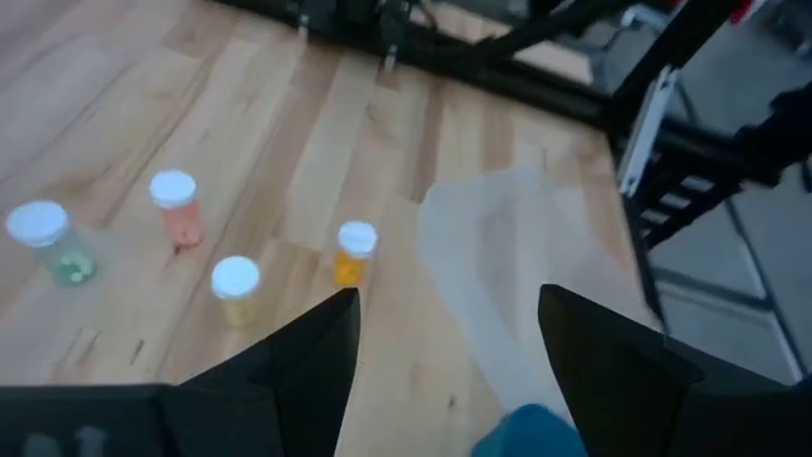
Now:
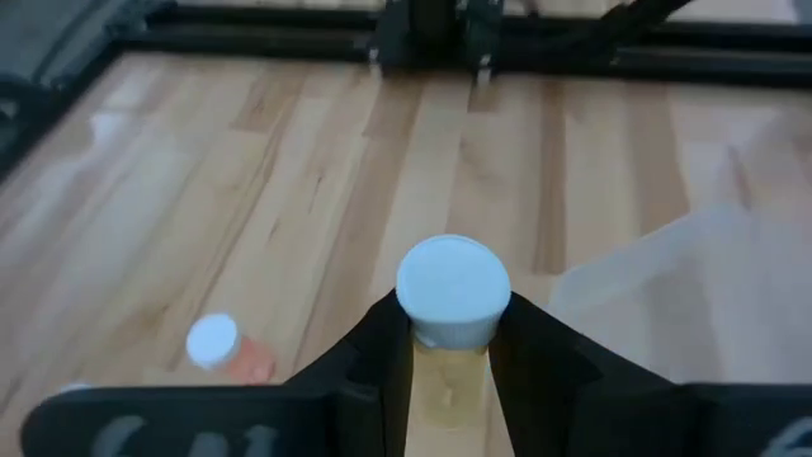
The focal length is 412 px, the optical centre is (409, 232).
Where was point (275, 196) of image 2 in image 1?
[206, 111]
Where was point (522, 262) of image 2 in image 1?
[402, 193]
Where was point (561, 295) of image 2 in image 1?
[426, 218]
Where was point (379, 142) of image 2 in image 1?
[302, 90]
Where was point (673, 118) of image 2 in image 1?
[513, 124]
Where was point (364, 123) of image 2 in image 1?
[289, 73]
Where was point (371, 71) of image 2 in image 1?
[299, 32]
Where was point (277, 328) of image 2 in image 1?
[205, 210]
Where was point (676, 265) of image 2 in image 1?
[500, 212]
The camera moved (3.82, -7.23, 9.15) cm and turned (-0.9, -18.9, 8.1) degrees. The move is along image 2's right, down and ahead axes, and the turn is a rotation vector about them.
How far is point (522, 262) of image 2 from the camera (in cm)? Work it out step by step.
Match in image 1: (402, 193)
Lens distortion: small
With the camera's turn undone = (402, 193) rotated by (0.9, 18.9, -8.1) degrees = (536, 176)
Parallax in y = 176 - 262 = -86 px
Pixels from centre = 176 - 232 = -56 px
Depth = (focal length * move down - pixels from centre * move ahead) / parallax = (412 * (-7.23) - (-56) * 9.15) / (-86) = (-2978.76 - (-512.4)) / (-86) = -2466.36 / (-86) = 28.7 cm
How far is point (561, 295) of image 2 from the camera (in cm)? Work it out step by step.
Match in image 1: (426, 218)
Lens distortion: small
With the camera's turn undone = (426, 218) rotated by (0.9, 18.9, -8.1) degrees = (566, 198)
Parallax in y = 198 - 295 = -97 px
Pixels from centre = 198 - 232 = -34 px
Depth = (focal length * move down - pixels from centre * move ahead) / parallax = (412 * (-7.23) - (-34) * 9.15) / (-97) = (-2978.76 - (-311.1)) / (-97) = -2667.66 / (-97) = 27.5 cm
